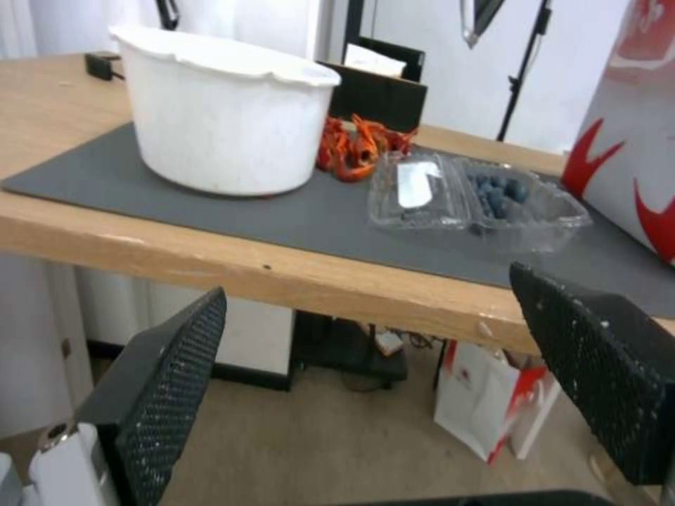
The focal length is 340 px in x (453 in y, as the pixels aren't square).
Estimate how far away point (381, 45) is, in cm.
256.5
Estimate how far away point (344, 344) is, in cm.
131.5
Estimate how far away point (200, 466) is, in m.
0.97
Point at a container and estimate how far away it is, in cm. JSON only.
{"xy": [230, 111], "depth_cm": 28.3}
